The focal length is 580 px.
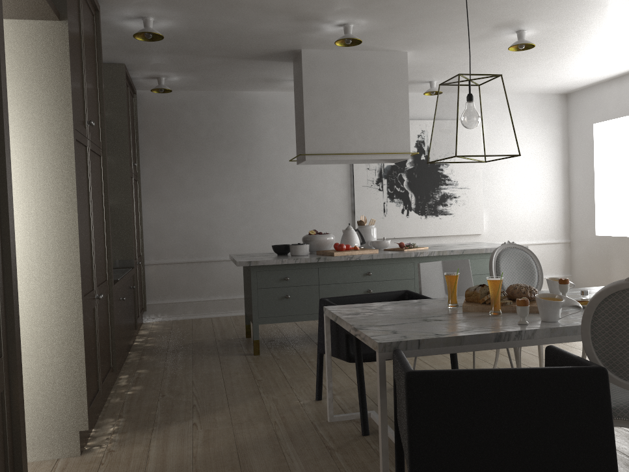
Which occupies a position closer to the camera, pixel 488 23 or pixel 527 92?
pixel 488 23

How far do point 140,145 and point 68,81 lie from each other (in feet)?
11.3

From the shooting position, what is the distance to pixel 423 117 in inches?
257

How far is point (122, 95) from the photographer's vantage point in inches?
191

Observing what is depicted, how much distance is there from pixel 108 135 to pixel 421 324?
3510 millimetres

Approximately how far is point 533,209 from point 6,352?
20.8ft

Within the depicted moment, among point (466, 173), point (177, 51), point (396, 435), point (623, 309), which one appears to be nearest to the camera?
point (623, 309)

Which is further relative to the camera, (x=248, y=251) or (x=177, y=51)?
(x=248, y=251)

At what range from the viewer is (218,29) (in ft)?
13.4

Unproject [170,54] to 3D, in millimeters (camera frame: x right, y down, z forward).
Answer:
(-1156, -1462, 4640)

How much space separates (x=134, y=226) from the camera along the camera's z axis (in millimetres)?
5371

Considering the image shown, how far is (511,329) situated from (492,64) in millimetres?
3791

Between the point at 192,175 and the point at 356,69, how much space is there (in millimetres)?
2199

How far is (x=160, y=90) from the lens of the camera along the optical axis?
5398mm

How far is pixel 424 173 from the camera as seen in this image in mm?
6513

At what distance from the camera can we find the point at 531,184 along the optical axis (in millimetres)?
6843

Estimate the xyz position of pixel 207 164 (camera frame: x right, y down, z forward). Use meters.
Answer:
(-1.12, -0.75, 6.05)

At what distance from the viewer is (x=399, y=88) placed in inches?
189

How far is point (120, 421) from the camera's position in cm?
303

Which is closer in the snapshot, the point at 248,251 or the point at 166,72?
the point at 166,72

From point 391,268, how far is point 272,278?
3.10 ft

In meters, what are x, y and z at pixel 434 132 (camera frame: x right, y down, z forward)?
(0.56, -0.48, 2.67)

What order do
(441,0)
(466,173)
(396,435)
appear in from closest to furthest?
(396,435) < (441,0) < (466,173)
